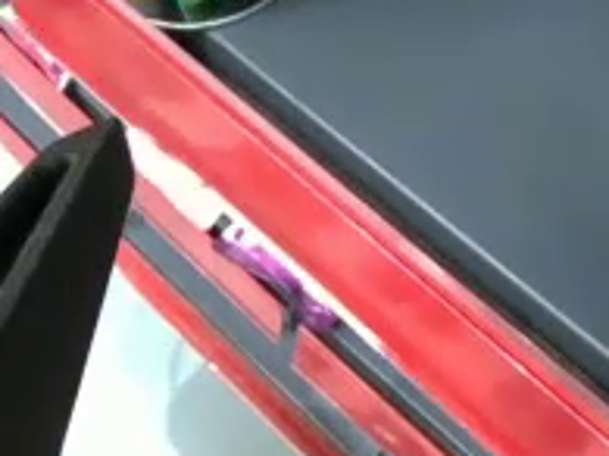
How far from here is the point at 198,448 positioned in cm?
119.1

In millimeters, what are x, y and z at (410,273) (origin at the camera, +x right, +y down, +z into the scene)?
(28, 12, 262)

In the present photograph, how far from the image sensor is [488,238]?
0.26 meters

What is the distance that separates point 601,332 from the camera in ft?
0.79

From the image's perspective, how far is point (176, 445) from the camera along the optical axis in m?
1.20

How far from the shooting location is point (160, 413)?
122.1cm

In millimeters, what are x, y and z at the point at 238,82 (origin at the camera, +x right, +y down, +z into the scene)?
(-18, -43, 309)

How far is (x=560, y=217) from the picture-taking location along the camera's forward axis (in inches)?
10.12

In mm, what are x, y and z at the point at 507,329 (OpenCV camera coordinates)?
(50, 25, 246)

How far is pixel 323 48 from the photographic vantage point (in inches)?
11.61

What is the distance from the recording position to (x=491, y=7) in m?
0.29

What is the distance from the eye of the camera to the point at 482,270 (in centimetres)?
25.7

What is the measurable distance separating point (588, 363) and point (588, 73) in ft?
0.27
